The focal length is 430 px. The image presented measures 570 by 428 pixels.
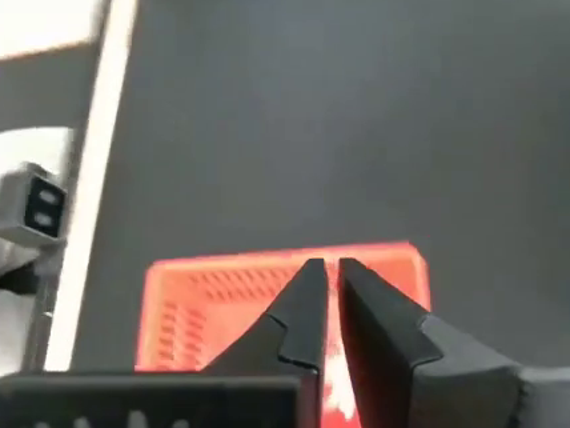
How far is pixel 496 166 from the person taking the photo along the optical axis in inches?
11.79

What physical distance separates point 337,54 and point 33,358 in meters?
0.34

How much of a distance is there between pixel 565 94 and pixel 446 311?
0.19 metres

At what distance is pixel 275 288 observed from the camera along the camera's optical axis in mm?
269

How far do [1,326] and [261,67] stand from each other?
47.5cm

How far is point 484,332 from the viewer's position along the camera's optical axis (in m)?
0.26

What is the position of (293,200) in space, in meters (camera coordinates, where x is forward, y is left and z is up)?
(0.325, -0.007, 0.010)

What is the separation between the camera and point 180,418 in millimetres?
34

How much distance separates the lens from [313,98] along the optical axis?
0.36 metres

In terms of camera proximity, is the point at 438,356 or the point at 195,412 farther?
the point at 438,356

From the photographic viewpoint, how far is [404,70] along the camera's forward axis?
13.73 inches

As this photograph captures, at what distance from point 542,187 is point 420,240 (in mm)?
90

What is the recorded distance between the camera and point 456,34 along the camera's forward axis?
351mm

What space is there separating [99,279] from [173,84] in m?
0.18

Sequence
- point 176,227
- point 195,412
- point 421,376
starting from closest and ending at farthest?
1. point 195,412
2. point 421,376
3. point 176,227

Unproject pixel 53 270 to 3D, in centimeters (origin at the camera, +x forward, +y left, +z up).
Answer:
(34.9, 18.3, -4.4)

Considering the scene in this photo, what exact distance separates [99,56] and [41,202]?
7.03 inches

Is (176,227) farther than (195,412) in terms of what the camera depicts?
Yes

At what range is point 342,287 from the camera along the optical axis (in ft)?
0.30

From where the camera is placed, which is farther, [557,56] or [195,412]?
[557,56]

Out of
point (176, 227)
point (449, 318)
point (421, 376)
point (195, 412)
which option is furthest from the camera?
point (176, 227)

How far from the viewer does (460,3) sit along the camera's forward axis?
1.190 ft

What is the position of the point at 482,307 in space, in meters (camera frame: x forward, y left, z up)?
(0.267, -0.124, -0.058)
